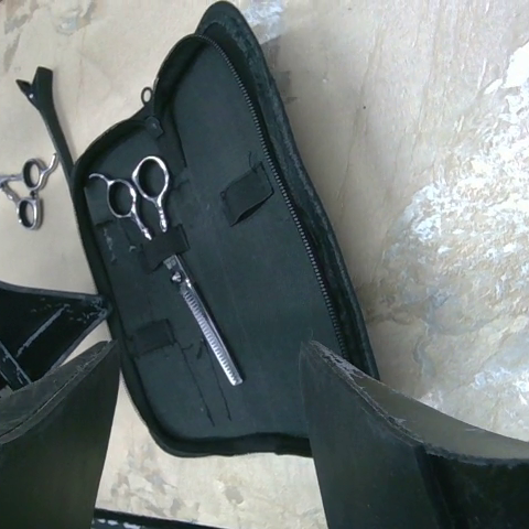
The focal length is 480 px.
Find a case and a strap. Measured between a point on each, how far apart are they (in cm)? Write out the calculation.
Case: at (250, 237), depth ≈ 24.6 cm
Strap: at (40, 93), depth ≈ 34.6 cm
Gap in the image plane ≈ 18.3 cm
Depth gap = 34.6 - 24.6 = 10.0 cm
Straight-line distance = sqrt(gap in the image plane^2 + depth gap^2) = sqrt(18.3^2 + 10.0^2) = 20.9 cm
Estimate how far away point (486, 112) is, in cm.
18.9
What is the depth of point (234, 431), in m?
0.281
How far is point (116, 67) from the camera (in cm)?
30.9
